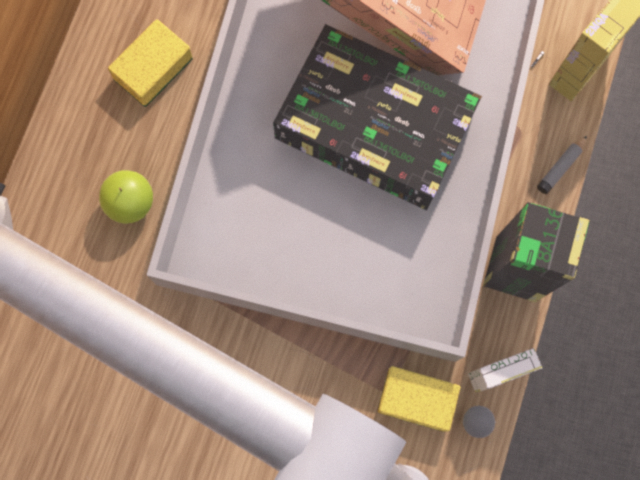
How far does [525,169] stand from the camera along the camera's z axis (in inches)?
49.54

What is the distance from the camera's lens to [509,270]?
1.097 metres

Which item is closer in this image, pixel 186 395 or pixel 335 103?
pixel 186 395

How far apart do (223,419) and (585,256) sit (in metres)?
1.453

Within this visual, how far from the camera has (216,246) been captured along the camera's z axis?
4.031 ft

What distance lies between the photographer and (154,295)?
1.217 meters

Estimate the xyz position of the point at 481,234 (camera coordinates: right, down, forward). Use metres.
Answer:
(0.206, -0.007, 1.193)

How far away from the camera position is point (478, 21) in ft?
4.095

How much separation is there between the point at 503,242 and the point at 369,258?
0.179m

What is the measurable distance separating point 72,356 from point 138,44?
42.0 centimetres

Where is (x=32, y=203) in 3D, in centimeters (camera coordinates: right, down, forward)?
(-38.2, -4.8, 124.2)

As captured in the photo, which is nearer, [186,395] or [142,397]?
[186,395]

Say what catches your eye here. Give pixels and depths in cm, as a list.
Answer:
- box [375, 116]: 119.8 cm

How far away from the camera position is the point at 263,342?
1.206 m

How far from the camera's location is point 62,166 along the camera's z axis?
1.253 m

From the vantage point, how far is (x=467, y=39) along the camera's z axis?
4.060 feet

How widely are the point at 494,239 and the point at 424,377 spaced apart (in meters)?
0.213

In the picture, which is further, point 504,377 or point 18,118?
point 18,118
